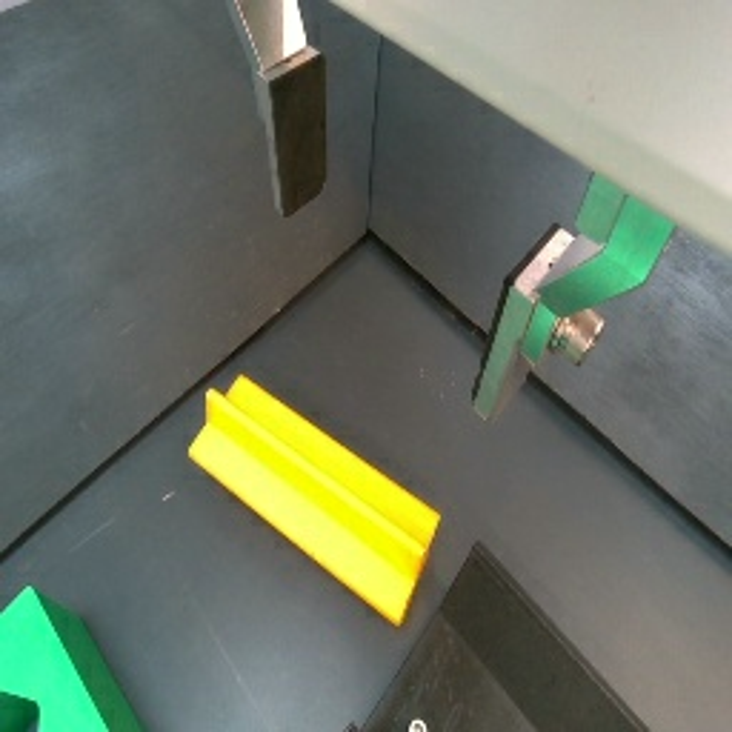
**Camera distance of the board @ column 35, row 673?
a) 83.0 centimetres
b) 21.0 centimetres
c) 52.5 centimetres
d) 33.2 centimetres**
b

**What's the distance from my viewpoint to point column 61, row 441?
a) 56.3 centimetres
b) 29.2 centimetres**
b

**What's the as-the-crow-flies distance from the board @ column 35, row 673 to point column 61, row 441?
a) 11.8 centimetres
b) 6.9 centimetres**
a

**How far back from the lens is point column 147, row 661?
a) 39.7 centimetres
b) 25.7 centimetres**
b

